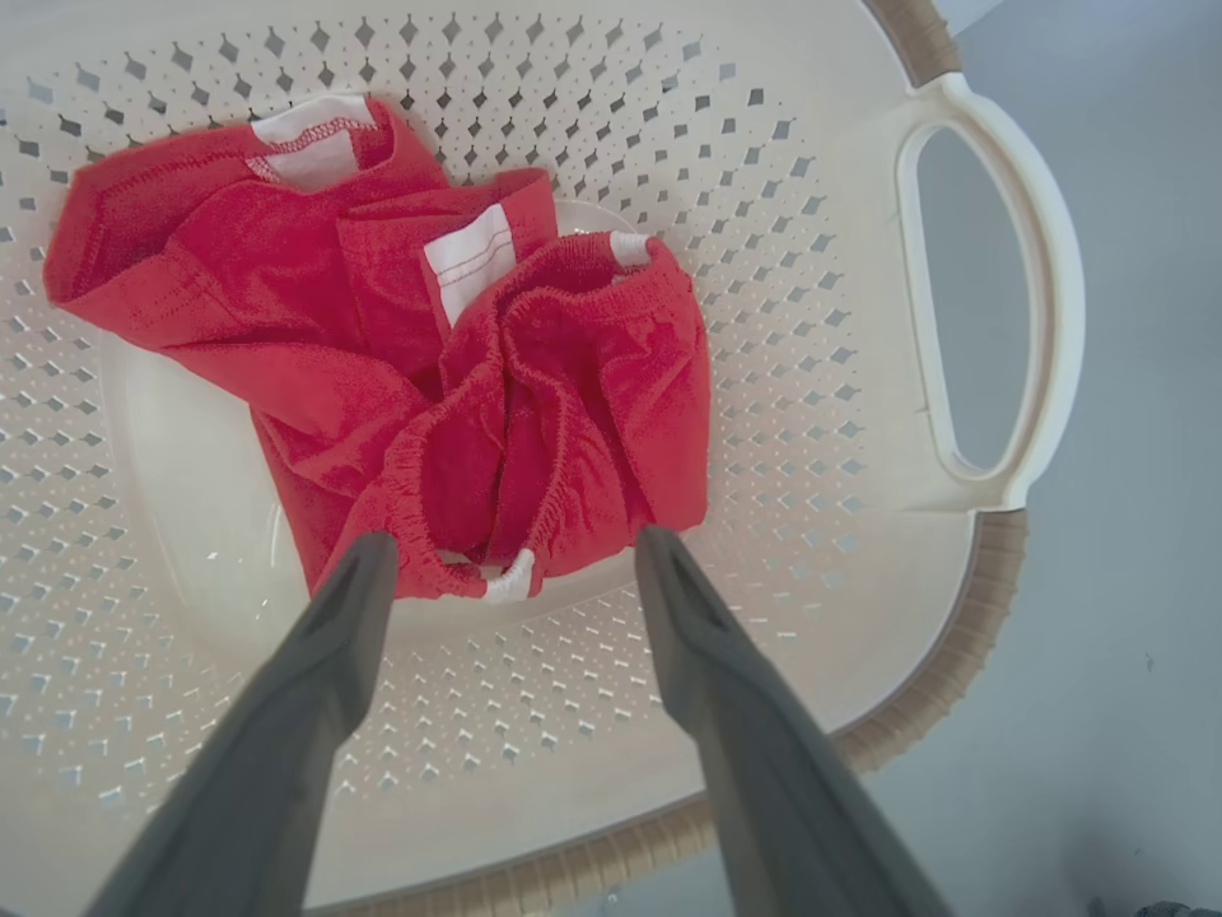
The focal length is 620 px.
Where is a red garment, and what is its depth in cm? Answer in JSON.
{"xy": [269, 252], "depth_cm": 22.3}
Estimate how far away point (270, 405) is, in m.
0.23
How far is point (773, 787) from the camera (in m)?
0.06
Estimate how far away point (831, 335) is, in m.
0.21
